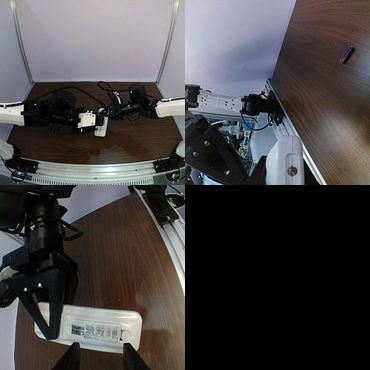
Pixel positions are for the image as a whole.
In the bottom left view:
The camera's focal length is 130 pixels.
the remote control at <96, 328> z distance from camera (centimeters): 12
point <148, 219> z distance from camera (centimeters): 37
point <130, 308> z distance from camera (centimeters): 29
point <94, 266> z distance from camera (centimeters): 41
